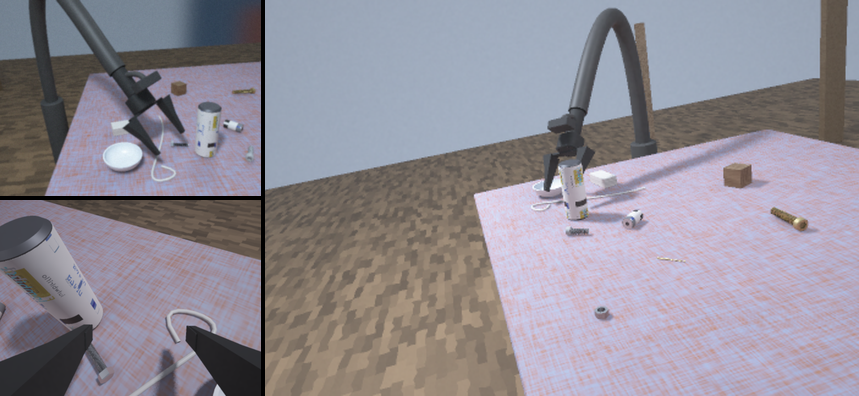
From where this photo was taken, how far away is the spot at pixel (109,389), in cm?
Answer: In camera coordinates, the spot at pixel (109,389) has a depth of 16 cm.
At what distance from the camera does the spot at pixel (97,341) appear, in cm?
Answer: The estimated depth of the spot at pixel (97,341) from the camera is 20 cm.
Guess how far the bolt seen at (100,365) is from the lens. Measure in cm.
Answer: In camera coordinates, the bolt seen at (100,365) has a depth of 17 cm.
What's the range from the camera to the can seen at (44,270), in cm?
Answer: By my estimate, the can seen at (44,270) is 11 cm from the camera.
